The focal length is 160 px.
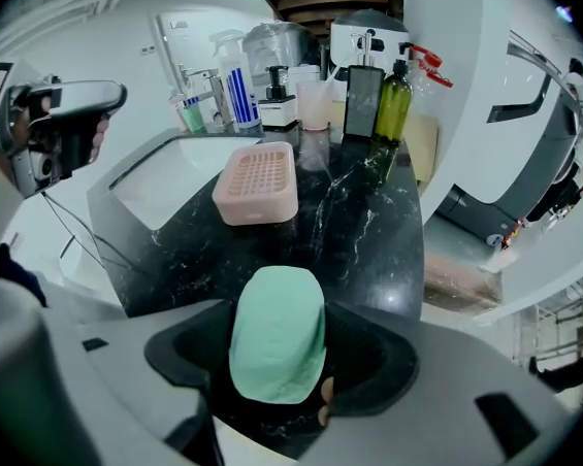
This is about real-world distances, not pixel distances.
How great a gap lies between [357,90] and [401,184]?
7.12 inches

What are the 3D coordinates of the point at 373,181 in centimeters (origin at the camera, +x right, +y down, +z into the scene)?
(11.0, -6.7, 19.0)

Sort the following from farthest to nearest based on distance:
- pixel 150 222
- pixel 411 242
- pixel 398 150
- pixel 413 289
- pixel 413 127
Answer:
pixel 413 127 → pixel 398 150 → pixel 150 222 → pixel 411 242 → pixel 413 289

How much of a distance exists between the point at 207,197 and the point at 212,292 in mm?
134

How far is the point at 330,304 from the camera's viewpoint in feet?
0.28

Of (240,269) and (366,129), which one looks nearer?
(240,269)

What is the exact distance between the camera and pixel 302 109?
29.2cm

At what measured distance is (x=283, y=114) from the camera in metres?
0.29

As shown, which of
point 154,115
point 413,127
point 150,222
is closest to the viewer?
point 150,222

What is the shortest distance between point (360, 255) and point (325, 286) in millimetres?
43

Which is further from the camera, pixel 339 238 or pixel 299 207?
pixel 299 207

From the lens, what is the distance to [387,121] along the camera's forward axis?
0.22 m

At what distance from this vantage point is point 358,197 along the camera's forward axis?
17.5 centimetres

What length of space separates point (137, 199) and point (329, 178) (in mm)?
474

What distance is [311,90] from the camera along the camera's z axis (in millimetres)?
247

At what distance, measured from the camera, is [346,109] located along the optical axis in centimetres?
23.3

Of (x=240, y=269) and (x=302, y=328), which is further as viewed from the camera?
(x=240, y=269)

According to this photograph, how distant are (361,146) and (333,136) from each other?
0.06 m

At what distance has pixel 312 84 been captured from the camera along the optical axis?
23.6 centimetres

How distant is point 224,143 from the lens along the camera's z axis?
0.37m

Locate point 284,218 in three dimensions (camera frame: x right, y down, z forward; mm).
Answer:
(-7, -15, 158)

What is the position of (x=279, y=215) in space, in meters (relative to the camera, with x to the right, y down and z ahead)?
(-0.012, -0.017, 0.155)

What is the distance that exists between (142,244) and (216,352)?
188 mm
